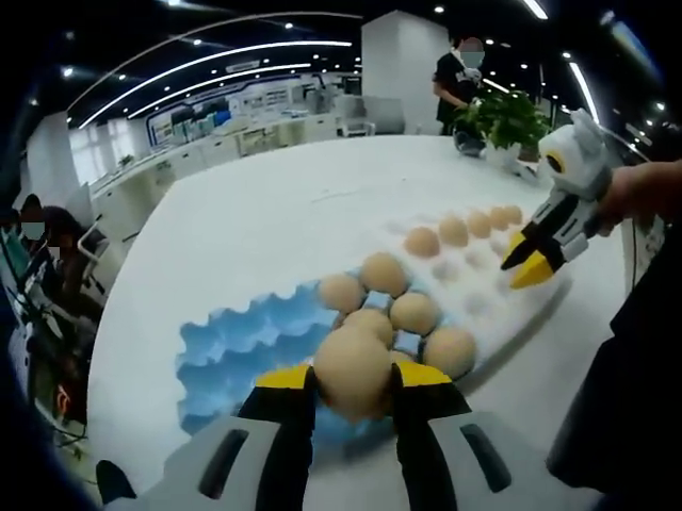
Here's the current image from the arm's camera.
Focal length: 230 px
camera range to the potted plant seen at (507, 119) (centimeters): 51.1
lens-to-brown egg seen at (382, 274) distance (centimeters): 20.3
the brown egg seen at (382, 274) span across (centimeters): 4.4
